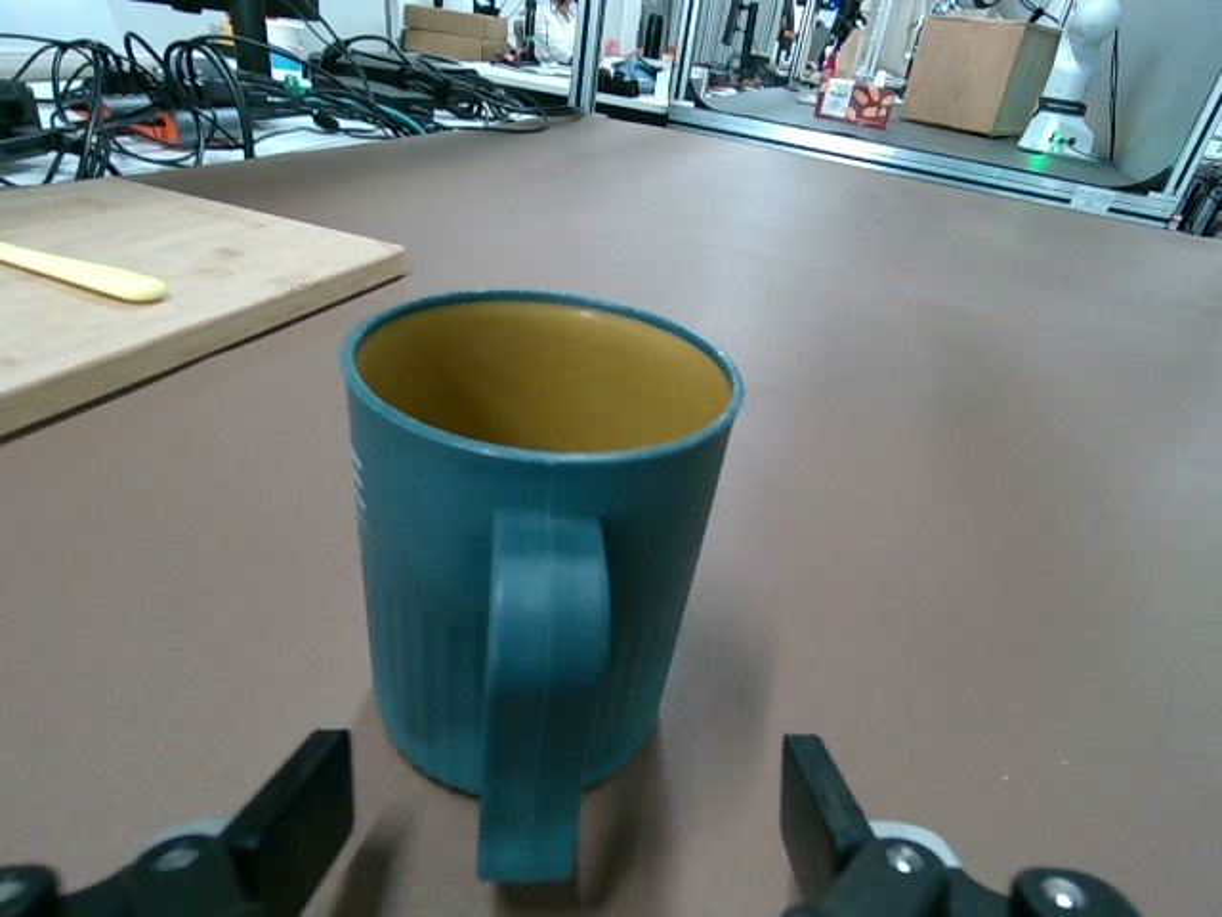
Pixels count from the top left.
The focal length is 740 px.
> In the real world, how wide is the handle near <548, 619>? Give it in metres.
0.017 m wide.
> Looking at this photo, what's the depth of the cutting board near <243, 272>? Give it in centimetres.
Depth: 39.2 cm.
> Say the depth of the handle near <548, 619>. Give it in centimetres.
Roughly 11.0 cm from the viewpoint.
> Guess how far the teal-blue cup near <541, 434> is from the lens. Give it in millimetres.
Looks like 193 mm.
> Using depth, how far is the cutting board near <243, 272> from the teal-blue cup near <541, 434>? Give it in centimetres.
~28.5 cm
